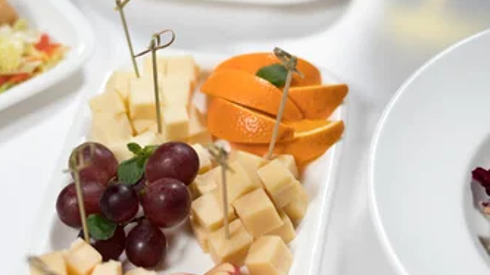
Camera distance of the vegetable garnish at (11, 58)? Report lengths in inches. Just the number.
33.5
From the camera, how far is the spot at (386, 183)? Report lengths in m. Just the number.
0.733
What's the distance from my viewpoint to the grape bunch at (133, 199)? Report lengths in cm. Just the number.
73.5
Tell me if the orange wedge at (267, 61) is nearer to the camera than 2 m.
yes
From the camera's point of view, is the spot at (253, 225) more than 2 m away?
no
